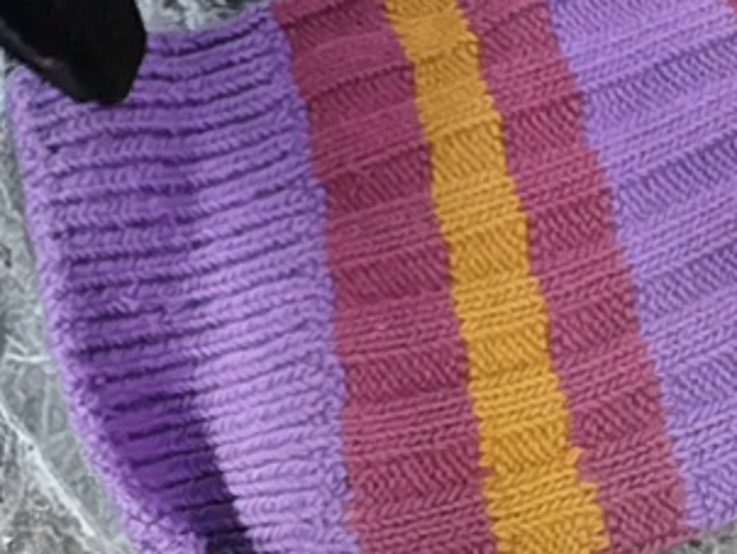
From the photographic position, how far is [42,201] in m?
0.100

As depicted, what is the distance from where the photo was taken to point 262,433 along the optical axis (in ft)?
0.317

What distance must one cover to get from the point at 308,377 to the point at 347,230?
0.059 ft

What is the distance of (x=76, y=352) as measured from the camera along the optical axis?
9.8 cm

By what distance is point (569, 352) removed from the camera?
0.089m

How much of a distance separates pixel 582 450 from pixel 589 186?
0.029 meters

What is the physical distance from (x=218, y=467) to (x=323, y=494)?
0.045ft

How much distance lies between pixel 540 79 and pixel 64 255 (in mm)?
62

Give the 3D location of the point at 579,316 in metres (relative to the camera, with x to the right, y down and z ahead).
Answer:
(0.023, 0.005, 0.090)

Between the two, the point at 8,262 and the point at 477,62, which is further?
the point at 8,262

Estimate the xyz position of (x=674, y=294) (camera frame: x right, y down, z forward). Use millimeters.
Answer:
(33, 2, 87)

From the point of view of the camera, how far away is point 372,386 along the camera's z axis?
94 millimetres

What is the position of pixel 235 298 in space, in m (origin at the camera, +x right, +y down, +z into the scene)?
(-0.016, 0.003, 0.101)

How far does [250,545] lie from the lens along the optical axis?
0.095 m

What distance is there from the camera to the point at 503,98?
9.7cm

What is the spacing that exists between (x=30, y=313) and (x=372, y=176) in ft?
0.189

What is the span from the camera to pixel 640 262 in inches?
3.50

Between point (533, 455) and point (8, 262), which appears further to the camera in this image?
point (8, 262)

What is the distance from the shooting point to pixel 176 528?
94 millimetres
